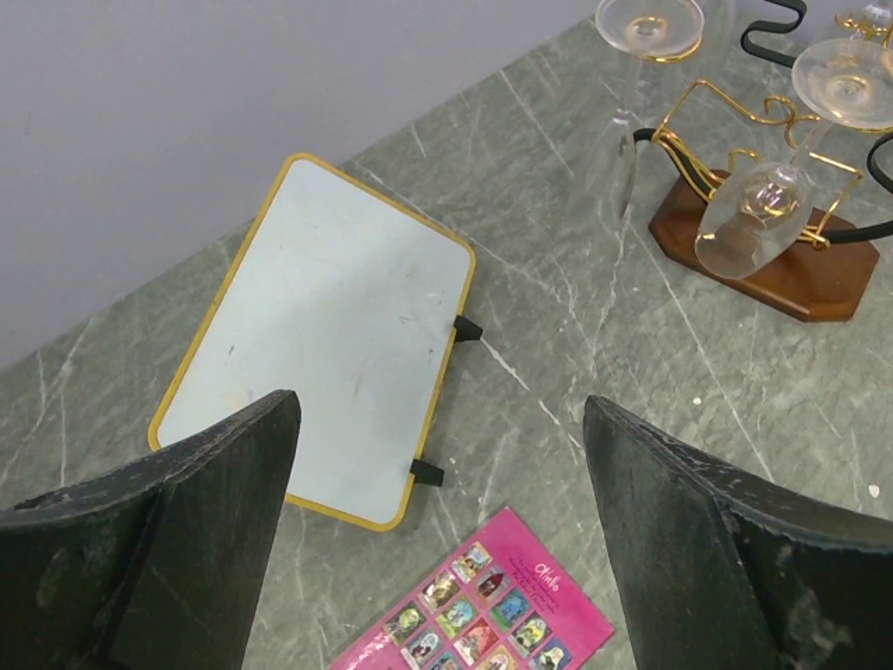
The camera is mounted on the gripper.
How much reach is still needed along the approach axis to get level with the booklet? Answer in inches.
about 1.5 in
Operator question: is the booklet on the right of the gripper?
yep
